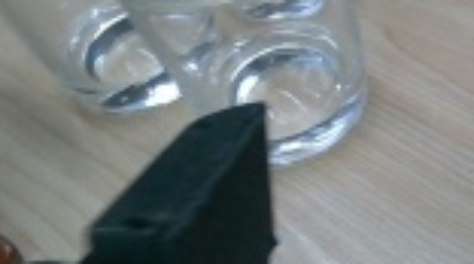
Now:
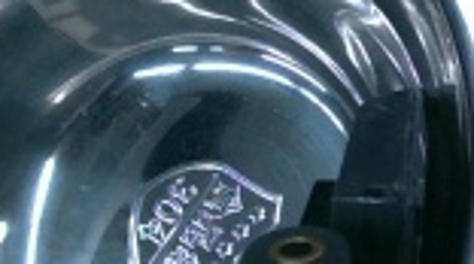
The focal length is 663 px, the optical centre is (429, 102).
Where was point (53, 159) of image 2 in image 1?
out of view
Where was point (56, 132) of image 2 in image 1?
out of view
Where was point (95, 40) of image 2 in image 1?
out of view
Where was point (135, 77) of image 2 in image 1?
out of view
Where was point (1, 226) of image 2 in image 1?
out of view
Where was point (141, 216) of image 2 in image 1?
out of view
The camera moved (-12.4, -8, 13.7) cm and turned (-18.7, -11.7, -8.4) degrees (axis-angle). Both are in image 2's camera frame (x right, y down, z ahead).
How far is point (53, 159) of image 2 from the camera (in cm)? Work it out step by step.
Match in image 1: out of view, so can't triangulate
Depth by eye ≈ 12.8 cm
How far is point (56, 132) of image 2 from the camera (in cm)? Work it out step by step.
Match in image 1: out of view, so can't triangulate
Depth by eye ≈ 12.9 cm
